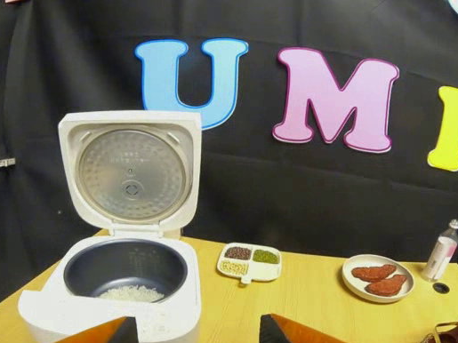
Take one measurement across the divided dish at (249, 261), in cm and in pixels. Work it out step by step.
True size: about 16.5 cm
Opposite edges: (216, 261), (281, 268)
Size in pixels = sqrt((281 - 216)^2 + (268 - 261)^2) = 65 px
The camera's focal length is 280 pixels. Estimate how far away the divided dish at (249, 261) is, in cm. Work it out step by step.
Depth = focal length * true size / size in pixels = 280 * 16.5 / 65 = 71.1 cm
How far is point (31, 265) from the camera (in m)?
0.98
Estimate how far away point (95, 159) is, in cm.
45.9
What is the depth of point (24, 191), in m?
0.92
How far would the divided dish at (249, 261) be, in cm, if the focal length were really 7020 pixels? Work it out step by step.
Depth = focal length * true size / size in pixels = 7020 * 16.5 / 65 = 1782.0 cm
